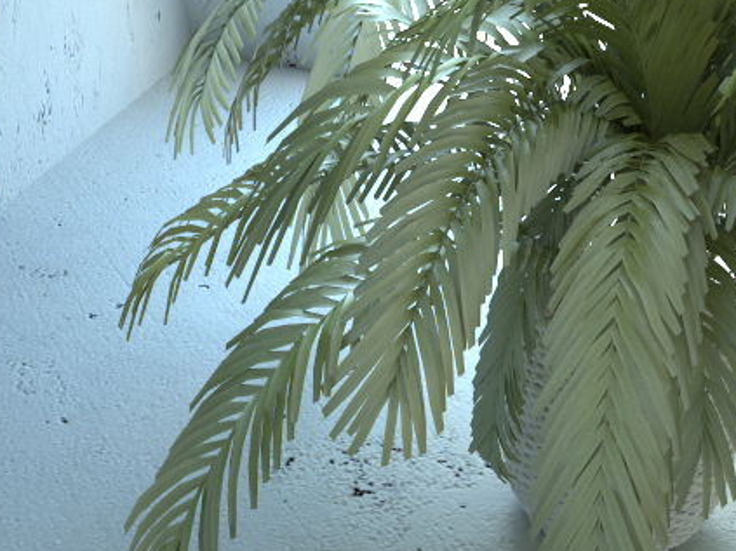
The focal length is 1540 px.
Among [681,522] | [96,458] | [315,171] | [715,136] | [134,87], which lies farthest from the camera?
[134,87]

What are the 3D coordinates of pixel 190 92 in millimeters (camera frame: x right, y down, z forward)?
(-231, -238, 2002)

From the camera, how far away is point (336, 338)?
133 centimetres

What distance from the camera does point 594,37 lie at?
1619 mm

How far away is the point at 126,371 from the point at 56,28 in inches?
30.2

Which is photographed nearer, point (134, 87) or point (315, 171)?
point (315, 171)

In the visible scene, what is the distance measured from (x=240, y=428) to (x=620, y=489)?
1.07 feet

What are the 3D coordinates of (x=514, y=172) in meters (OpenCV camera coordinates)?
(0.13, -0.09, 1.38)

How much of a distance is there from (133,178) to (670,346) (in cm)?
154

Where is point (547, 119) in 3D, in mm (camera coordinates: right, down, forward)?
(168, -146, 1434)

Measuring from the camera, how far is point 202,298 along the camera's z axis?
229cm

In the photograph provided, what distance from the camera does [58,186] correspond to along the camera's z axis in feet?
8.56

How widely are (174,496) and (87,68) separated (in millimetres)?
1530

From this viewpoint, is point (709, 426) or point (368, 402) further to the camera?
point (709, 426)

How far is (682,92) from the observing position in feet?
5.19

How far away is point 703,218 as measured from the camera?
1.44m

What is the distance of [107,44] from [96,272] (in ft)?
2.15

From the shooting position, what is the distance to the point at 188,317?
87.7 inches

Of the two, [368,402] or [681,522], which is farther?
[681,522]

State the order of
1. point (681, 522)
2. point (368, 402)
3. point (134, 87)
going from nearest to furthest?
point (368, 402), point (681, 522), point (134, 87)

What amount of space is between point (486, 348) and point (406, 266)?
0.86 feet

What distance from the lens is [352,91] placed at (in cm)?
149

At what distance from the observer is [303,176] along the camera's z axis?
4.85 ft
